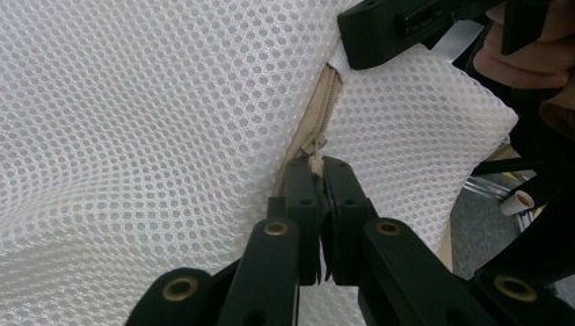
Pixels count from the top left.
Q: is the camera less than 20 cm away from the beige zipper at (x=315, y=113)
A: Yes.
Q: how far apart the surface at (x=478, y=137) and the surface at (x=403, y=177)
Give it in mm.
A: 39 mm.
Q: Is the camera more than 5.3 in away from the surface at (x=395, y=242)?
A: No.
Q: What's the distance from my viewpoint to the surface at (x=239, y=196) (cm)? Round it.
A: 10 cm.
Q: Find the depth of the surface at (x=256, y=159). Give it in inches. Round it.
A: 4 in.
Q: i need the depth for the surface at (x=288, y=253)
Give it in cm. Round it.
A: 6 cm.
